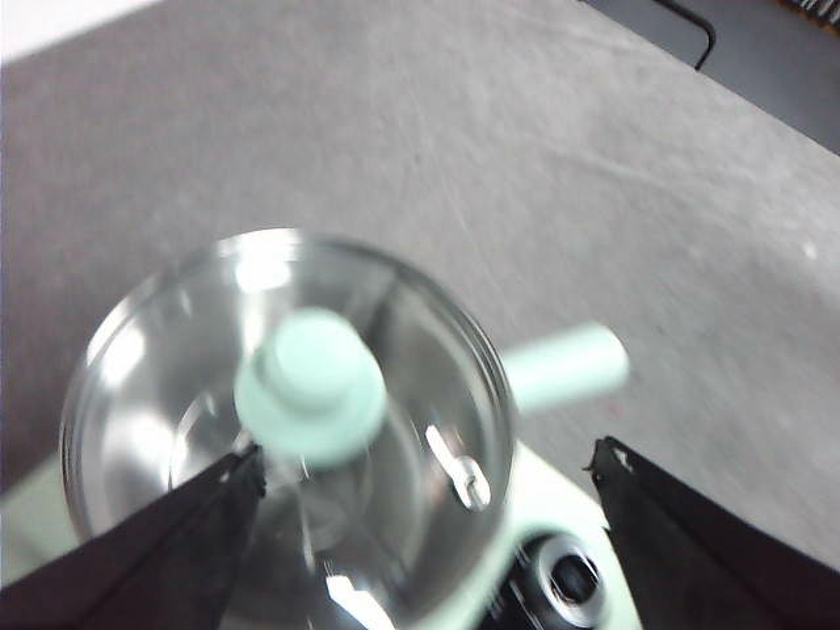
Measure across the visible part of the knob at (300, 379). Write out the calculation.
Physical size ≈ 4.9 cm
Opposite edges: (262, 343), (367, 444)
Size in the image = √((367 − 262)² + (444 − 343)²) = 146 px
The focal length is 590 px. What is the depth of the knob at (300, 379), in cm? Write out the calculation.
Distance = focal length × physical size / size in the image = 590 × 4.9 / 146 = 19.8 cm
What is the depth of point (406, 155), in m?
0.52
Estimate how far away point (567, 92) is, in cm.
62.3
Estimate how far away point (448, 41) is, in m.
0.63
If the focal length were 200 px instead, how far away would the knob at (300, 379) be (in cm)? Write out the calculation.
Distance = focal length × physical size / size in the image = 200 × 4.9 / 146 = 6.7 cm
